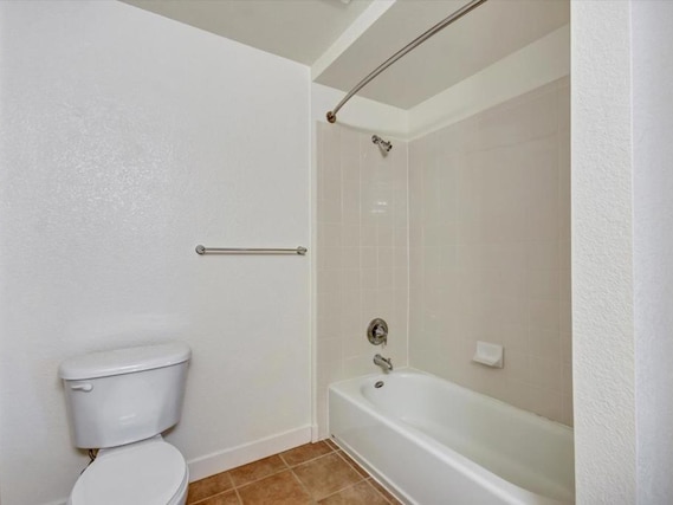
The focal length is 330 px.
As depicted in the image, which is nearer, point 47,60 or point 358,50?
point 47,60

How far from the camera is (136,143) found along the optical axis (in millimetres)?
1486

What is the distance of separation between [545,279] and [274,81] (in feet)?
5.81

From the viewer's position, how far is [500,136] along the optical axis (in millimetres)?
1783

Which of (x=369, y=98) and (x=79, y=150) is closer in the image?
(x=79, y=150)

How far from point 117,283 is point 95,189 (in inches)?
16.5

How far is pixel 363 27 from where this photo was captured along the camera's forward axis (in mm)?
1541

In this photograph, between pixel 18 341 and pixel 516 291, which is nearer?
pixel 18 341

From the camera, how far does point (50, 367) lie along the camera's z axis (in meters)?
1.32

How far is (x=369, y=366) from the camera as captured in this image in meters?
2.16

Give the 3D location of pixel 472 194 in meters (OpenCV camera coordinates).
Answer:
(0.80, -0.34, 1.93)

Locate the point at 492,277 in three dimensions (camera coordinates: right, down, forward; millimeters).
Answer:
(865, 138, 1825)

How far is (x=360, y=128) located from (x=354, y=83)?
266 mm

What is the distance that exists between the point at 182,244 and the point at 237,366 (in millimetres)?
696

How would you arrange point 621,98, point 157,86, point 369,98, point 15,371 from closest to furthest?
1. point 621,98
2. point 15,371
3. point 157,86
4. point 369,98

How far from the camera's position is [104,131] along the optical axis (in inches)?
56.1

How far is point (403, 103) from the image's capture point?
2270 mm

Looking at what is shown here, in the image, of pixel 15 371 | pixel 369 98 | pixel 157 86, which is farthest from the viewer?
pixel 369 98

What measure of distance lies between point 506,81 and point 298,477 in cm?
233

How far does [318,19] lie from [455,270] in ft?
5.07

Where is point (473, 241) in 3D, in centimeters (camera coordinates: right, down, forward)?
(80, -6, 192)

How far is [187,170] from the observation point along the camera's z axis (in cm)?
160

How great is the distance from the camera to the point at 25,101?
4.24ft
